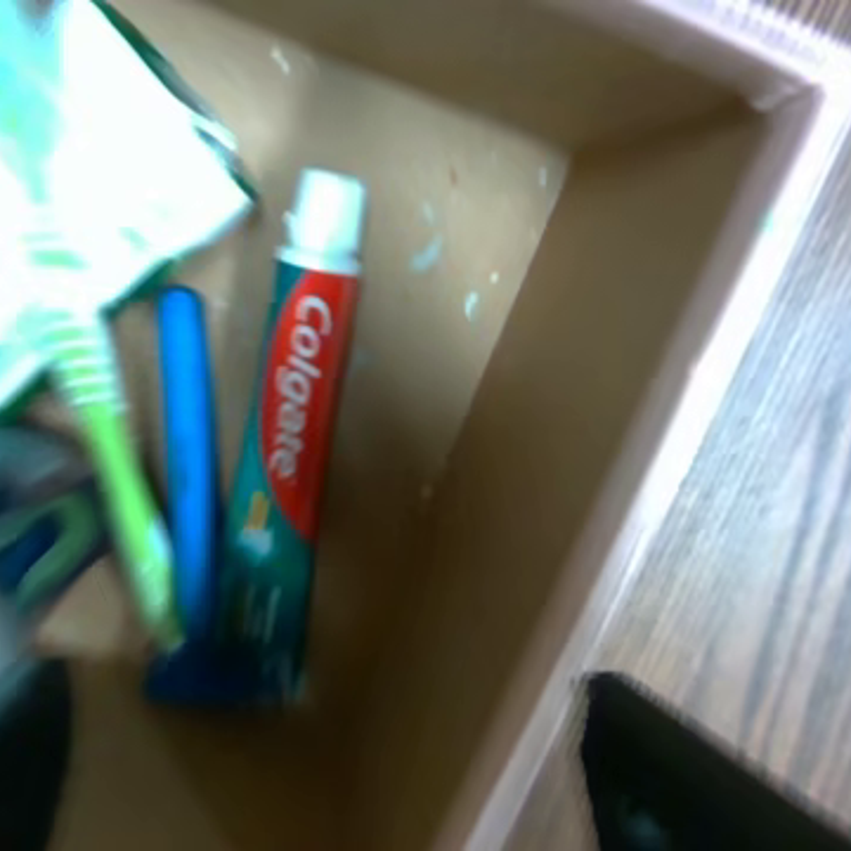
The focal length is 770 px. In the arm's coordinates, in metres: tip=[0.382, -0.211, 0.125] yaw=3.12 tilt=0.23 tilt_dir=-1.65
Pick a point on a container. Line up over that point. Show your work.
Container: pixel (499, 459)
Where the gripper would land: (313, 461)
Error right in the picture ~ 0.045 m
Error up in the picture ~ 0.007 m
Picture right, in the arm's axes = (cos(yaw), sin(yaw)) = (cos(3.12), sin(3.12)) = (-1.000, 0.022)
Picture up, in the arm's axes = (-sin(yaw), cos(yaw)) = (-0.022, -1.000)
Move = error right * picture right + error up * picture up = 0.045 * (-1.000, 0.022) + 0.007 * (-0.022, -1.000) = (-0.045, -0.006) m
New position = tip + move = (0.382, -0.211) + (-0.045, -0.006) = (0.337, -0.217) m
Distance to move = sqrt((-0.045)**2 + (-0.006)**2) = 0.045 m
Lined up to begin with (within 0.02 m)? 0.045 >= 0.02, so no
